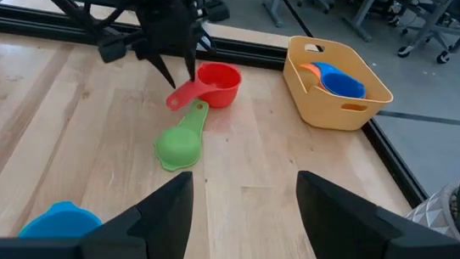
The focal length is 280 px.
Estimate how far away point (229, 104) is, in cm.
46.5
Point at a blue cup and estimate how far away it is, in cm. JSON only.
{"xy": [68, 222], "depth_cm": 25.4}
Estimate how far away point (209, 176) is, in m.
0.358
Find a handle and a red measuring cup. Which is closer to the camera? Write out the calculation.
Handle: pixel (194, 89), depth ≈ 41.3 cm
Red measuring cup: pixel (217, 76), depth ≈ 47.3 cm
Depths: 41.3 < 47.3
Answer: handle
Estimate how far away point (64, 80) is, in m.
0.434
